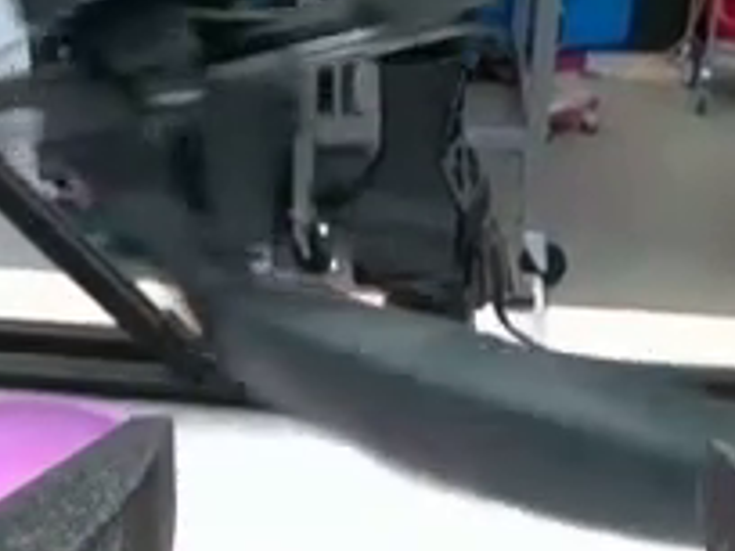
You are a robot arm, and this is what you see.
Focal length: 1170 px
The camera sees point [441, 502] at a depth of 645 mm.
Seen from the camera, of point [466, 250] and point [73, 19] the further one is point [466, 250].
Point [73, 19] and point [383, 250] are 381 mm apart.
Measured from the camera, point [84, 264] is 704 mm away.
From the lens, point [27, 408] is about 672 mm away.
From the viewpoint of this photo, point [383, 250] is 654 mm away.
